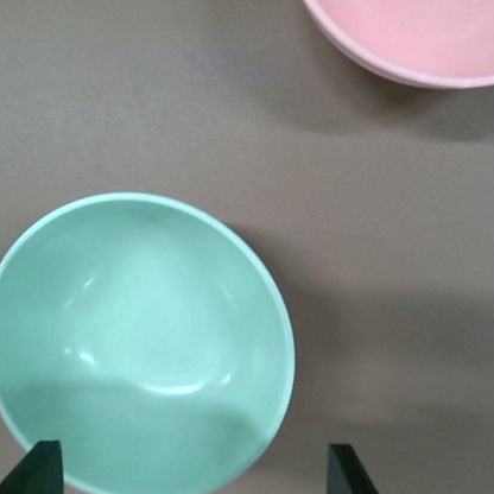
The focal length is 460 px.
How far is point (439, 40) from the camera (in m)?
0.194
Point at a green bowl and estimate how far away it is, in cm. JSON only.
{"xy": [138, 335], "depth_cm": 24.0}
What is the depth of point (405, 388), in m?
0.235
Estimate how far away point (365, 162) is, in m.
0.219
